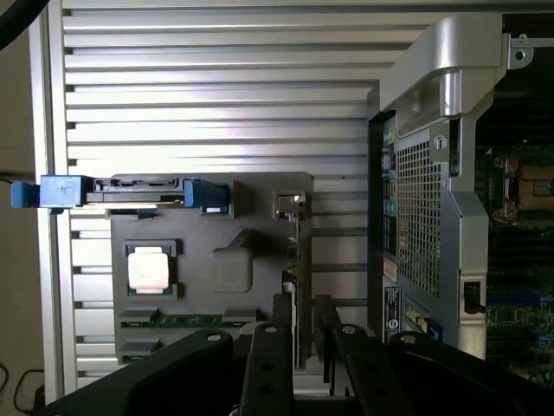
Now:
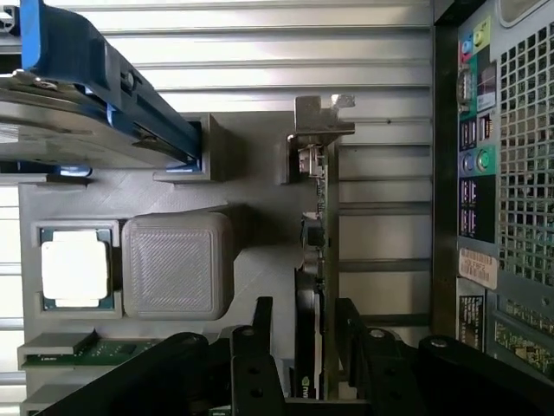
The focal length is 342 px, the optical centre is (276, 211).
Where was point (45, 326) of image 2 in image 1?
[129, 305]
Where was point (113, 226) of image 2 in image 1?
[172, 244]
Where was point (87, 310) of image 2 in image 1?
[156, 295]
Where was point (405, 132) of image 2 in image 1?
[353, 184]
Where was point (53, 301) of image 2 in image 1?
[134, 290]
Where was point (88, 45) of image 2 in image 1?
[199, 191]
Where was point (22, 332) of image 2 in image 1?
[112, 309]
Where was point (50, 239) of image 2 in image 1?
[133, 252]
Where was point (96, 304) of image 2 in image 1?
[161, 292]
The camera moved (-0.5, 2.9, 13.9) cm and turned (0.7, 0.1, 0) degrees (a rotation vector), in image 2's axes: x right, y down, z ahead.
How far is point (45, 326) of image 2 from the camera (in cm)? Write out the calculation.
Same point in image 1: (129, 305)
Lens distortion: small
Without the rotation = (129, 305) rotated by (-0.7, -0.1, 0) degrees = (128, 310)
Parallax in x = 128 − 45 = 83 px
Pixels from centre = 128 − 276 = -148 px
Depth = (focal length × move right − pixels from centre × move ahead) ÷ parallax = (342 × (-0.5) − (-148) × 13.9) ÷ 83 = (-171 − (-2057.2)) ÷ 83 = 1886.2 ÷ 83 = 22.7 cm
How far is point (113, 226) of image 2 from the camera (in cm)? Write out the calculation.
Same point in image 1: (172, 244)
Lens distortion: small
Without the rotation = (172, 244) rotated by (-0.7, -0.1, 0) degrees = (171, 248)
Parallax in x = 171 − 113 = 58 px
Pixels from centre = 171 − 276 = -105 px
Depth = (focal length × move right − pixels from centre × move ahead) ÷ parallax = (342 × (-0.5) − (-105) × 13.9) ÷ 58 = (-171 − (-1459.5)) ÷ 58 = 1288.5 ÷ 58 = 22.2 cm
